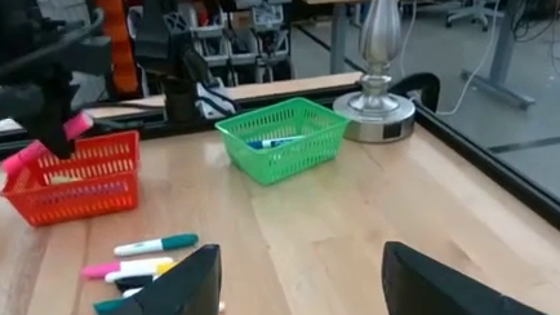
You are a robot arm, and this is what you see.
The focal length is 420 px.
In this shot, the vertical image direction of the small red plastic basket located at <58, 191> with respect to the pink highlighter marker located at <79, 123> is down.
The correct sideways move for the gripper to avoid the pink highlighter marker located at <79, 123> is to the right.
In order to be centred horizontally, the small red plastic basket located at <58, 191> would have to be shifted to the right.
